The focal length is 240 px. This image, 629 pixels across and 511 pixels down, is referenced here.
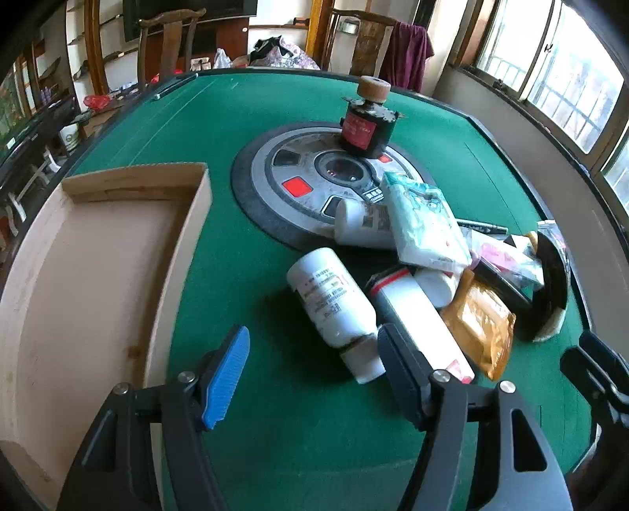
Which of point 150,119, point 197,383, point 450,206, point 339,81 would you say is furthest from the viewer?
point 339,81

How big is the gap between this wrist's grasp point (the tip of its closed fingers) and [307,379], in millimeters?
36

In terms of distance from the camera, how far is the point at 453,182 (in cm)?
27.4

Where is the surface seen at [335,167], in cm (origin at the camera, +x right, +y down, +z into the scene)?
(2.3, -10.2, 24.1)

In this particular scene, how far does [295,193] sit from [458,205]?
19.5cm

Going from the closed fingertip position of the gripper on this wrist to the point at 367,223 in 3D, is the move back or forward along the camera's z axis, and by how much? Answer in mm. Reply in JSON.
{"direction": "forward", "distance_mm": 42}

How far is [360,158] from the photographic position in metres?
0.259

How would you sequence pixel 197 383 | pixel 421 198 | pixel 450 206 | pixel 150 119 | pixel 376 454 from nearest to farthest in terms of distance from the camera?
pixel 197 383
pixel 376 454
pixel 421 198
pixel 450 206
pixel 150 119

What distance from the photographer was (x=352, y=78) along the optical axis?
0.458 meters

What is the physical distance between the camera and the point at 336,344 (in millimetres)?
126

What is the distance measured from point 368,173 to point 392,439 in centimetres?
24.4

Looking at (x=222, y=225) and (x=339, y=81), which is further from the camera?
(x=339, y=81)

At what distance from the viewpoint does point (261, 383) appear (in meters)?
0.130

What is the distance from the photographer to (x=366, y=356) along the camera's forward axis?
0.401ft

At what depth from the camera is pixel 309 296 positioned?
13.3cm

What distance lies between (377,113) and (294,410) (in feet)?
0.906

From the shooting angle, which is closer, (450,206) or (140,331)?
(140,331)

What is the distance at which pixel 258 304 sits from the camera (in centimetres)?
15.6

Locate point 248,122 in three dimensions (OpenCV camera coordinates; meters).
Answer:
(-0.089, -0.194, 0.281)

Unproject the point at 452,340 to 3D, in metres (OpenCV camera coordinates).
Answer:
(0.085, 0.046, 0.125)

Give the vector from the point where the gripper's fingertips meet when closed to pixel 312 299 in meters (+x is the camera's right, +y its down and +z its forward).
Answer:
(0.000, -0.015, 0.001)

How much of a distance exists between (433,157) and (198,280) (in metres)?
0.343

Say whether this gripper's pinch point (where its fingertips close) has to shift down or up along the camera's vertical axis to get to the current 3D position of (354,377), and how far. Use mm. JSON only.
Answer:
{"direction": "down", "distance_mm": 30}

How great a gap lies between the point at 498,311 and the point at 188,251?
0.790 feet

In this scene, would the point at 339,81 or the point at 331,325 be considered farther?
the point at 339,81

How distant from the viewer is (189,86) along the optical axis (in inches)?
14.47

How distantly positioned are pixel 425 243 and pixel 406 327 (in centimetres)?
5.2
